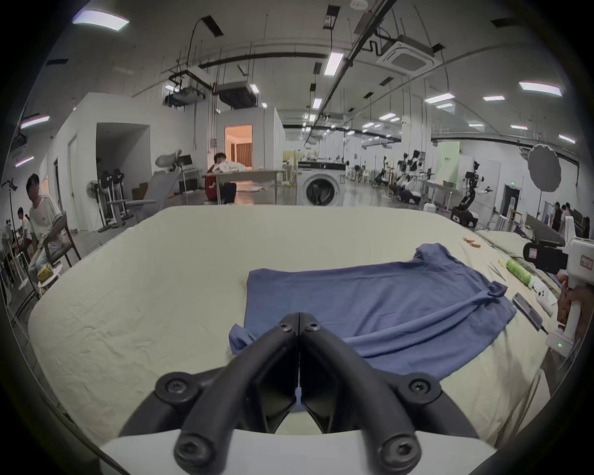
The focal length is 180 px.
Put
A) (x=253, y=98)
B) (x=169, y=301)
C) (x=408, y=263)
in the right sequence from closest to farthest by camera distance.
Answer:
(x=169, y=301) → (x=408, y=263) → (x=253, y=98)

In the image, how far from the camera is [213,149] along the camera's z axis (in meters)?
5.740

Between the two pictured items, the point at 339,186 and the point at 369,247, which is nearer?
the point at 369,247

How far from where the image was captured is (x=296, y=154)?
7.284 m

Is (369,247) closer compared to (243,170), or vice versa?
(369,247)

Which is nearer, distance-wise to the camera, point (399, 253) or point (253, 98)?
point (399, 253)

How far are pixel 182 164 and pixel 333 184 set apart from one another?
5.258 metres

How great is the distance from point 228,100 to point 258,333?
6721 millimetres

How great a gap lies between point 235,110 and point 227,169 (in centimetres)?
567.8

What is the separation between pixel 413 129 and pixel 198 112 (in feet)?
27.016

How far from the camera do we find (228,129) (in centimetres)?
596.0

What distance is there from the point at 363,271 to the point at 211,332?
1.201 ft

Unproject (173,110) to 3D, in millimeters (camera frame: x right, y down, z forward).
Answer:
(-4211, -4321, 3881)

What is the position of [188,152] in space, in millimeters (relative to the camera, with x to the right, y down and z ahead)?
(-4041, -3183, 5203)

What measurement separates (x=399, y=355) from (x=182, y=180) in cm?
644.8

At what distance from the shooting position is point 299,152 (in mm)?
7248

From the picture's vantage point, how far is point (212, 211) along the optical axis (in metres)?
0.887

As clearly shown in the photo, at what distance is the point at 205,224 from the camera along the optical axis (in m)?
0.711

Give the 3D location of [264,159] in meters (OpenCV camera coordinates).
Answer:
(-1.257, -3.047, 6.299)

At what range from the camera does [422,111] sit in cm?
460.1

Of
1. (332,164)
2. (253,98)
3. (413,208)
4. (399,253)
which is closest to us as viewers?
(399,253)

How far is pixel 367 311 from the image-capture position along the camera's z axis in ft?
0.997

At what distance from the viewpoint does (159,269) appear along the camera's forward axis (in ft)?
1.262
